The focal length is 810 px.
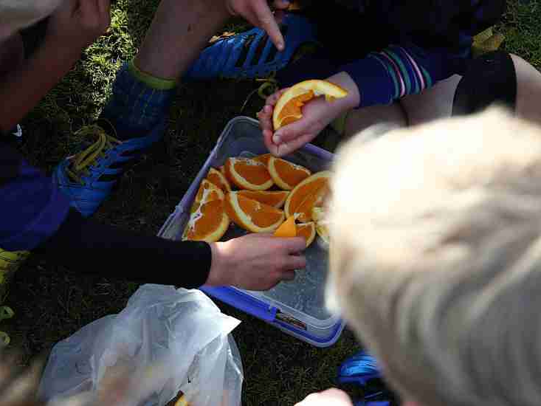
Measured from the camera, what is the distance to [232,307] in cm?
267

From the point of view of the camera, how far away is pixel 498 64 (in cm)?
245

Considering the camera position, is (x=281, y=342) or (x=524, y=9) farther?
(x=524, y=9)

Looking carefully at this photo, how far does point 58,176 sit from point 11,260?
35 cm

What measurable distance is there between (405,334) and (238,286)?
1.13 metres

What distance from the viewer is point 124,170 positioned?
9.25 feet

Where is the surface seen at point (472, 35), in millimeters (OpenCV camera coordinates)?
(624, -518, 2495)

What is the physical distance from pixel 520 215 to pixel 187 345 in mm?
1455

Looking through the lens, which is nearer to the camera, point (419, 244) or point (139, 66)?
point (419, 244)

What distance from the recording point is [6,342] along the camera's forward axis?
257cm

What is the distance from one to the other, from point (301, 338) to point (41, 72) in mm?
1148

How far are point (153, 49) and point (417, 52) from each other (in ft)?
2.78

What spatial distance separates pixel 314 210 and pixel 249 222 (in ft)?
0.68

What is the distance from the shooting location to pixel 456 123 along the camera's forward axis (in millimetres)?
1188

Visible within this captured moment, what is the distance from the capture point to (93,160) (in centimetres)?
272

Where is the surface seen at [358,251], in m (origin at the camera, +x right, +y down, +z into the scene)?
(0.12, 0.07, 1.13)

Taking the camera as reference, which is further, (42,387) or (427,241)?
(42,387)

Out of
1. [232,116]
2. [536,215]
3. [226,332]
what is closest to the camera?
[536,215]

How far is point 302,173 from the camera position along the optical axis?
2661mm

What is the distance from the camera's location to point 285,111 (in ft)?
7.66

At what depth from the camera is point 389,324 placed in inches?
43.8

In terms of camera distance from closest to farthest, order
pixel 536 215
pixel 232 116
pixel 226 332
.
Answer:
1. pixel 536 215
2. pixel 226 332
3. pixel 232 116

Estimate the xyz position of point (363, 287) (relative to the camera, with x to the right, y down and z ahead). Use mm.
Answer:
(129, 117, 1126)
